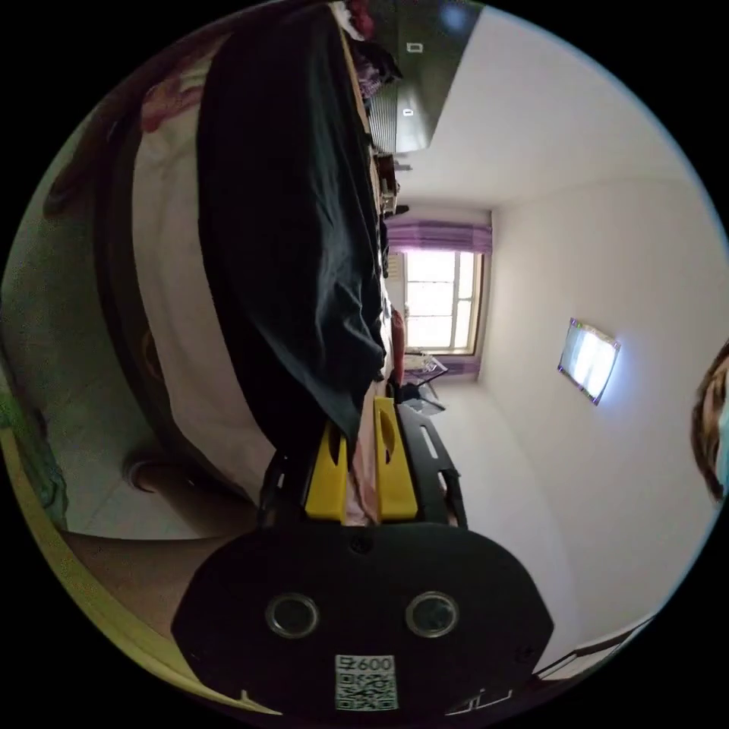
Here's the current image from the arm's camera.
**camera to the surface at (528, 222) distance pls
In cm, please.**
278.9 centimetres

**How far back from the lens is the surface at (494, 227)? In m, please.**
3.989 metres

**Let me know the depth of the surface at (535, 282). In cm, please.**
310.5 centimetres

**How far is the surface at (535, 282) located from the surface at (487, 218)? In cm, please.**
232.1 centimetres

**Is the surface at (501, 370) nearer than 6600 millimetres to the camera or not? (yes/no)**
Yes

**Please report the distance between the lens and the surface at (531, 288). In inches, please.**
127.9 inches

